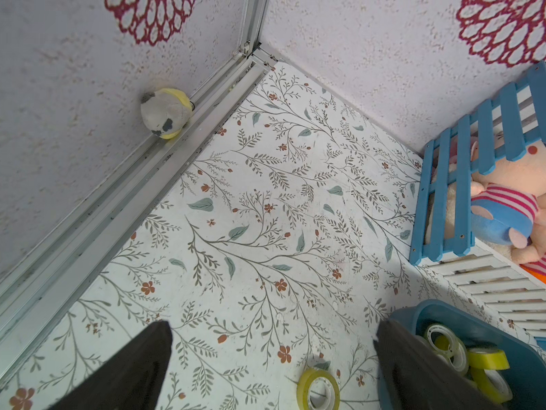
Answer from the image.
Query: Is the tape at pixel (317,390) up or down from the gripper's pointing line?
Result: down
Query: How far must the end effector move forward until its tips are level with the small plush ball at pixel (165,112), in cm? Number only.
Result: 27.9
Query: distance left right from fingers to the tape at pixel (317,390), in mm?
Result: 45 right
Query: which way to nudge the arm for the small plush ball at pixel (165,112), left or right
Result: left
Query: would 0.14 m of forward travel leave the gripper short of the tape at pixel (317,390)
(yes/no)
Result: No
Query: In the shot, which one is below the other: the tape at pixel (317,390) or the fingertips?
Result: The tape at pixel (317,390)
